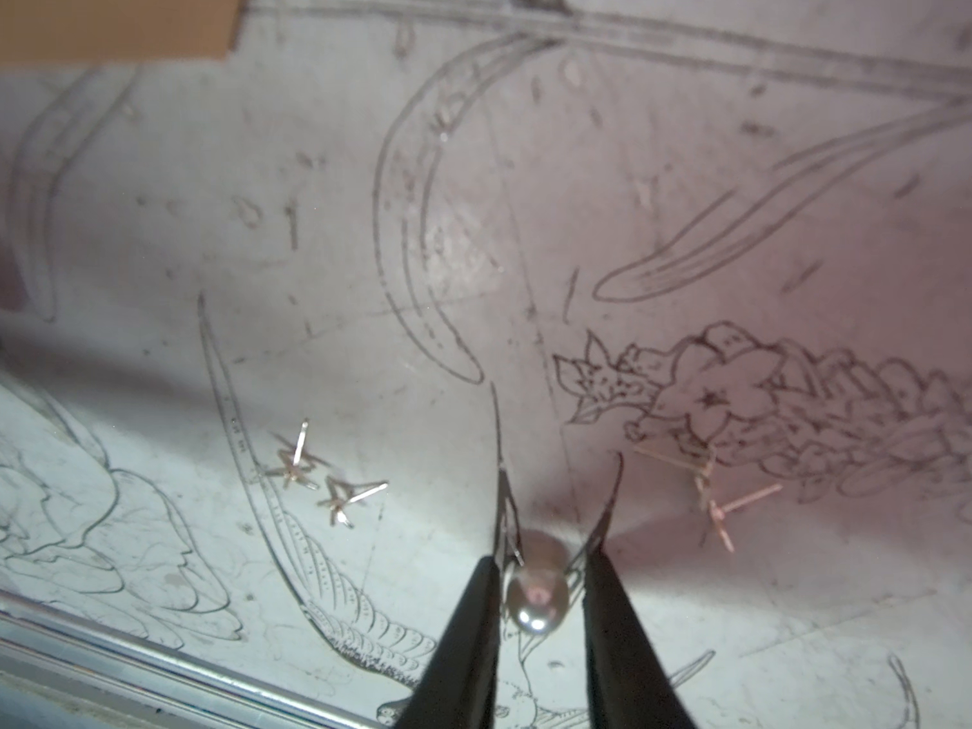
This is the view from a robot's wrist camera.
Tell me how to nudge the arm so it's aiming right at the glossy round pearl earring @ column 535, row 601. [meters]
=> 0.002 metres left and 0.003 metres down, then it's aligned.
